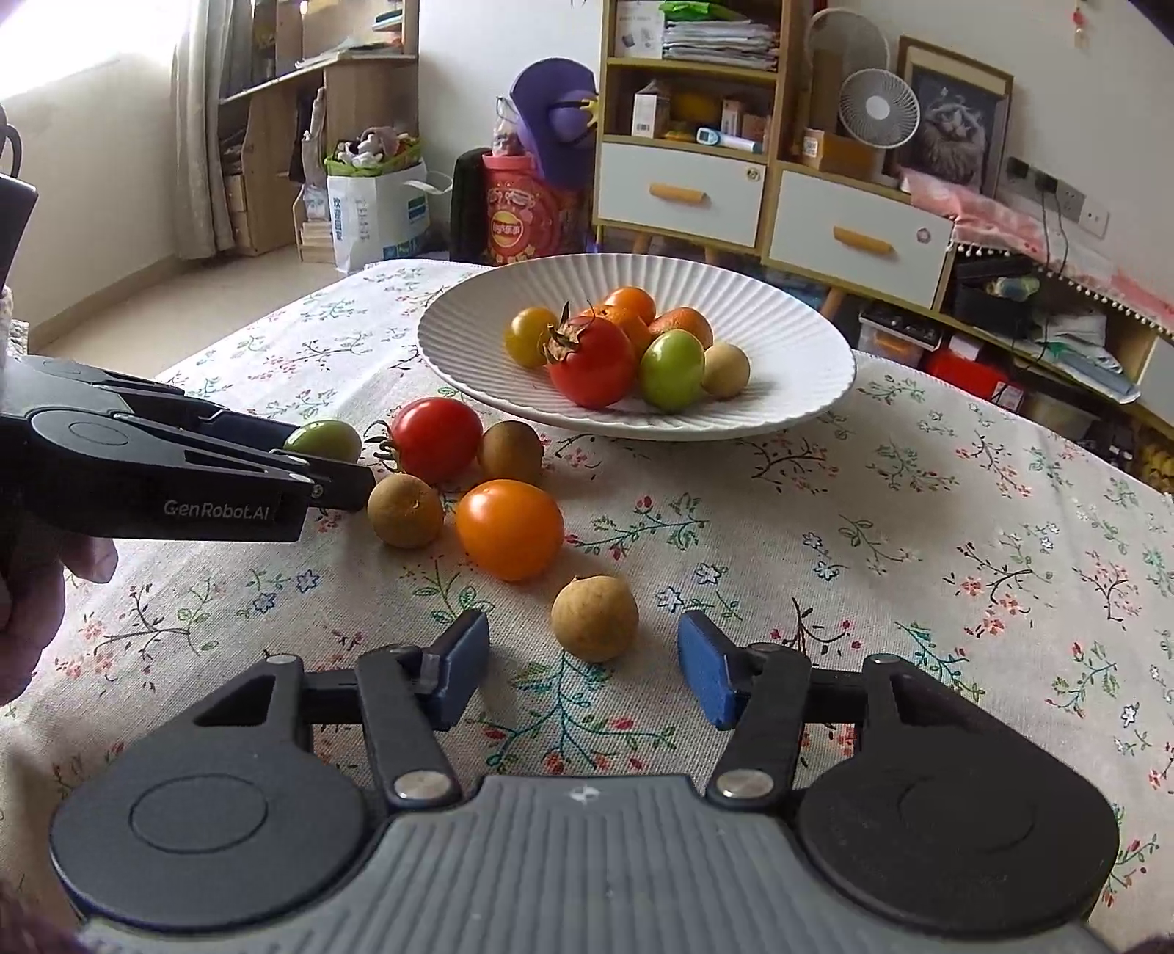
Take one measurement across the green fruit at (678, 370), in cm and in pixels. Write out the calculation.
Physical span ≈ 2.7 cm
Edge pixels: (639, 370), (704, 370)
Span in the image = 704 − 639 = 65 px
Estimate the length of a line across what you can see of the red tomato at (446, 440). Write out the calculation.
Physical span ≈ 3.5 cm
Edge pixels: (390, 440), (480, 440)
Span in the image = 480 − 390 = 90 px
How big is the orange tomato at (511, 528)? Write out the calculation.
Physical span ≈ 3.4 cm
Edge pixels: (488, 481), (535, 575)
Span in the image = √((535 − 488)² + (575 − 481)²) = 105 px
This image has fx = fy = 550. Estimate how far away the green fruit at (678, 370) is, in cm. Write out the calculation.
Distance = focal length × physical span / span in the image = 550 × 2.7 / 65 = 22.8 cm
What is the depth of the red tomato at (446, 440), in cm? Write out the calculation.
Distance = focal length × physical span / span in the image = 550 × 3.5 / 90 = 21.4 cm
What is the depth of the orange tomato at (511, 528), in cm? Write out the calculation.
Distance = focal length × physical span / span in the image = 550 × 3.4 / 105 = 17.8 cm
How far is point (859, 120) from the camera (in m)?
0.827
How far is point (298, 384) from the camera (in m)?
0.281
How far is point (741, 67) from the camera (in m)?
0.780
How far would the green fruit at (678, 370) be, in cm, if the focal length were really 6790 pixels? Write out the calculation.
Distance = focal length × physical span / span in the image = 6790 × 2.7 / 65 = 282.0 cm
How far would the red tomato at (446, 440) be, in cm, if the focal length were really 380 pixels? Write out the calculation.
Distance = focal length × physical span / span in the image = 380 × 3.5 / 90 = 14.8 cm
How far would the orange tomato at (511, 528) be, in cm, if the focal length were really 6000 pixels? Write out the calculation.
Distance = focal length × physical span / span in the image = 6000 × 3.4 / 105 = 194.3 cm
